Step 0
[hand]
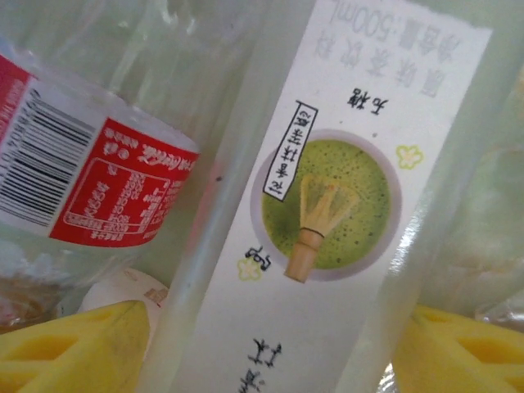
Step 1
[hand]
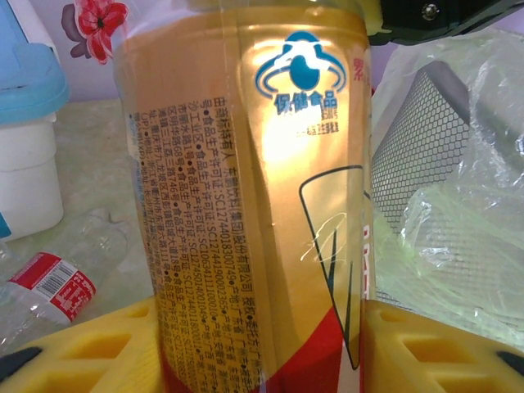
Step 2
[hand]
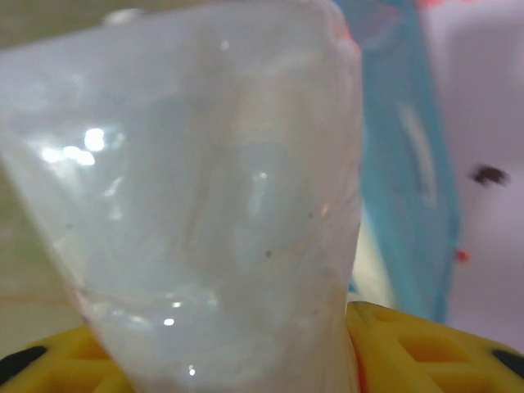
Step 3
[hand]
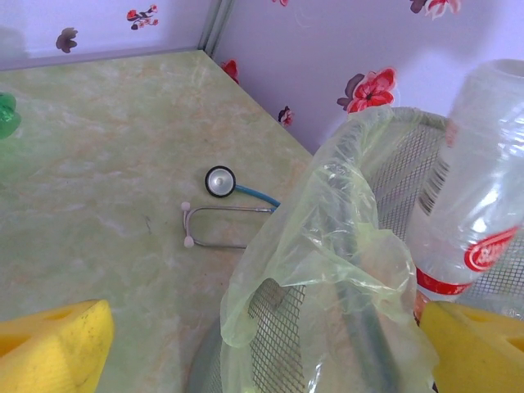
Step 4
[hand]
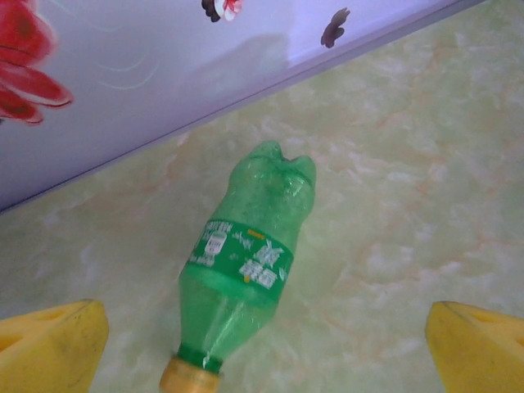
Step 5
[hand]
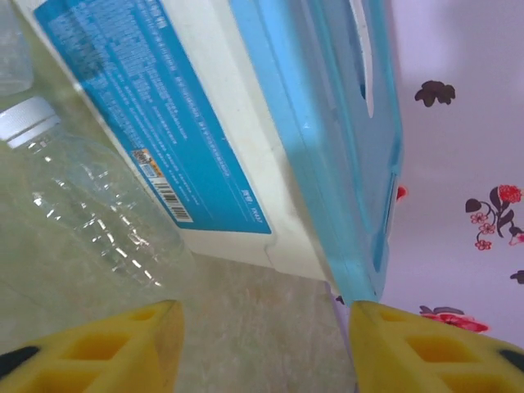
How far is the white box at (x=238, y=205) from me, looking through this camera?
I'd estimate 22.8 cm.
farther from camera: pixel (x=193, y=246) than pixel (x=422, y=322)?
Yes
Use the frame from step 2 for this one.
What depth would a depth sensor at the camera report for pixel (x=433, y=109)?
Close to 38.9 cm.
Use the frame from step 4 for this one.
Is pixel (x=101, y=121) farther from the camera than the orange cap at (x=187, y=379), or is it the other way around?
Pixel (x=101, y=121) is the more distant one.
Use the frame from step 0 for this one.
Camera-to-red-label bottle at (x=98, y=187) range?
Depth: 7.5 cm.
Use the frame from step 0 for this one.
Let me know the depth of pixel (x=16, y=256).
Maybe 7.4 cm.
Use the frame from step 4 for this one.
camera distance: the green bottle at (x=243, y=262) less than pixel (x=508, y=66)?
Yes
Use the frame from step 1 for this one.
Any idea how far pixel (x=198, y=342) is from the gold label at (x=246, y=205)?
Best guess: 3.1 cm.
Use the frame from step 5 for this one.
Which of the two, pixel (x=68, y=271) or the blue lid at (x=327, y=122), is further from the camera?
Pixel (x=68, y=271), it's more distant.
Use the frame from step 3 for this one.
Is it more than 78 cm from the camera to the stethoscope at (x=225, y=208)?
No
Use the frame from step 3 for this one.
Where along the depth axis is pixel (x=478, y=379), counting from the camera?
Approximately 7.0 cm.
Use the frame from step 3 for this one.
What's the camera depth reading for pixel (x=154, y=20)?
Estimated at 58.8 cm.
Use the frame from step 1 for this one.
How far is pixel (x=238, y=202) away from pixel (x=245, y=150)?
Around 1.0 cm, point to point.
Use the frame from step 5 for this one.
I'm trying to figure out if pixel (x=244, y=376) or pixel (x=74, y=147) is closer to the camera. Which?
Pixel (x=74, y=147) is nearer the lens.
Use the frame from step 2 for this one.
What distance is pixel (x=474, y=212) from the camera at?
It's about 48.3 cm away.
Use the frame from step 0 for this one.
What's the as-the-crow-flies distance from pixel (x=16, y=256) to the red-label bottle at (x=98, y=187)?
Looks like 2.5 cm.
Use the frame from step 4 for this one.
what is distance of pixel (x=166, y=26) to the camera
Estimated at 22.8 cm.
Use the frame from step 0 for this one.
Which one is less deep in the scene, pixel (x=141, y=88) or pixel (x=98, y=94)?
Pixel (x=98, y=94) is closer to the camera.
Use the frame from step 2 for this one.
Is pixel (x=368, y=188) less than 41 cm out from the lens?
Yes
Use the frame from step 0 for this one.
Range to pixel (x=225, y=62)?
About 12.0 cm from the camera.
